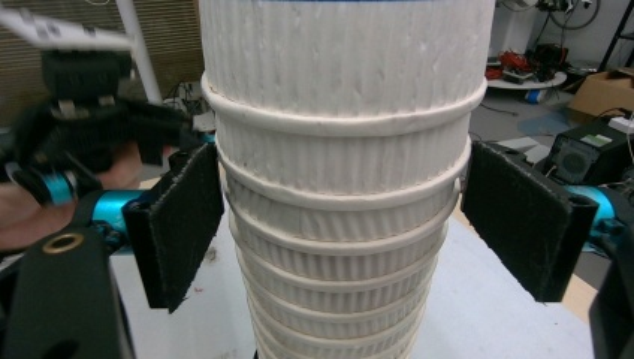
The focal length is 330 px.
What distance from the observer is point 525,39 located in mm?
2806

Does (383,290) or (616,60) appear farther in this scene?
(616,60)

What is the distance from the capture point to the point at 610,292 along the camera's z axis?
65 mm

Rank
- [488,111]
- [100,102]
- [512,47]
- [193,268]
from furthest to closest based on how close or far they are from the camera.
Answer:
1. [512,47]
2. [488,111]
3. [100,102]
4. [193,268]

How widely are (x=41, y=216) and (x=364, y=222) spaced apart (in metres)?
0.301

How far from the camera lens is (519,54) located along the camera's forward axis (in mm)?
2736

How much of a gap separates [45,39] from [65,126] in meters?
0.055

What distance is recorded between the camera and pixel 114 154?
258 mm

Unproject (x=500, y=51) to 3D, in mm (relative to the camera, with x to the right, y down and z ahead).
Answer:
(1627, -1131, 2861)

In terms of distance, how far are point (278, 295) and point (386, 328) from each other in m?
0.037

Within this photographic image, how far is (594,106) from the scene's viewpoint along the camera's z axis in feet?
7.200

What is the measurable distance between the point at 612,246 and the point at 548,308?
36.3cm

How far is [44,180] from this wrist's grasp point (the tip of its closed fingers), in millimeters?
180

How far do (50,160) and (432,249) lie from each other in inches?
8.72

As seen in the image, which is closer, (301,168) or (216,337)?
(301,168)

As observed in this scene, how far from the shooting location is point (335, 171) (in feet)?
0.222

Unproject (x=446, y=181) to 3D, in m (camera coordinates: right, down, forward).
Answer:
(0.031, 0.001, 0.078)

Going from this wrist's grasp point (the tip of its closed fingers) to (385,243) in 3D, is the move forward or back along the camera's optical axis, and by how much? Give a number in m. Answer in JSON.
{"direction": "back", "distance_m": 0.034}

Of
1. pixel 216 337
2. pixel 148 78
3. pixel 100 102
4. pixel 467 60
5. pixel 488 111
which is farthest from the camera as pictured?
pixel 488 111

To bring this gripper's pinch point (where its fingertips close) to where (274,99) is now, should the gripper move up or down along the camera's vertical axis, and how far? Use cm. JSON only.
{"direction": "up", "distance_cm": 2.2}

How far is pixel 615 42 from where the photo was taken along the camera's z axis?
2517mm

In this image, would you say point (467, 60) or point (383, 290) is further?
point (383, 290)

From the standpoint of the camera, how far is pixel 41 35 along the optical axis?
20.8cm

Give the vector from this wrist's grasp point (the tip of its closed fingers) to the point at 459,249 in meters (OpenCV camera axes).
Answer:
(0.181, 0.086, 0.318)

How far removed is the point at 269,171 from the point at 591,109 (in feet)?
9.526

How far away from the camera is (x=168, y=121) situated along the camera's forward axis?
0.851 feet

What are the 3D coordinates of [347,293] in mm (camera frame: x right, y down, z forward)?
(9, 31, 89)
